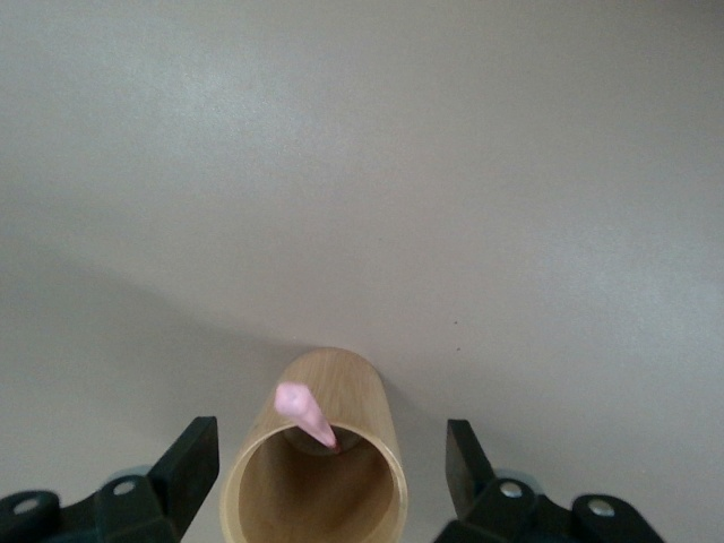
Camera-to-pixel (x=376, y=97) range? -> approx. 29.9 centimeters
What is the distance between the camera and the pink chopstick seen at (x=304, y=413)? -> approx. 10.5 centimeters
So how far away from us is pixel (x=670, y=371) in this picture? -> approx. 31.6 centimeters
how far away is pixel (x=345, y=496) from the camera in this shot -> approx. 24.6 centimeters
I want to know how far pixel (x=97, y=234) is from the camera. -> approx. 30.2 centimeters
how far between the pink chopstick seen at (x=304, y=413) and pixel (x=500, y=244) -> approx. 23.6 centimeters
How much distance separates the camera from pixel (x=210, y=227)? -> approx. 30.3 centimeters
